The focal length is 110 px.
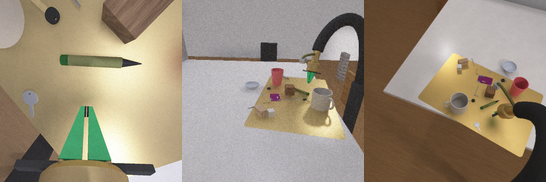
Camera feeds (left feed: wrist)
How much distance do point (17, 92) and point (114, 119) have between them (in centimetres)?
18.3

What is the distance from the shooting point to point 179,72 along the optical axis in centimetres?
16.9

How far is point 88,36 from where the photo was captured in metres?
0.16

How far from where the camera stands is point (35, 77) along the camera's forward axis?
182mm

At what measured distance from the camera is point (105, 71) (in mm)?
174

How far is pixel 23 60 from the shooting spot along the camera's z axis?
17.5cm

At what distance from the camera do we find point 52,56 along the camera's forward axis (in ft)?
0.56

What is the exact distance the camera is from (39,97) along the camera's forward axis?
0.19 m

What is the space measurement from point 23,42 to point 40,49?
2.9 cm

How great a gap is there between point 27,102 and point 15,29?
11.6 centimetres

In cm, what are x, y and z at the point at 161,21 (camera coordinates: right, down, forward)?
(9.5, -9.3, 15.0)

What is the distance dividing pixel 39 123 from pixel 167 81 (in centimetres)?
23.6

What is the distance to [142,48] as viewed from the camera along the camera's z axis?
0.529 ft

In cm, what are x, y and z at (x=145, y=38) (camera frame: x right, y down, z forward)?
(7.7, -7.5, 15.7)

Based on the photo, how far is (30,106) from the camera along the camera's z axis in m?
0.20

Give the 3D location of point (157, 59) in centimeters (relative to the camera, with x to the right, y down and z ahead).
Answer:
(9.8, -4.7, 16.5)

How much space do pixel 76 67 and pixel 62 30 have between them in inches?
2.20
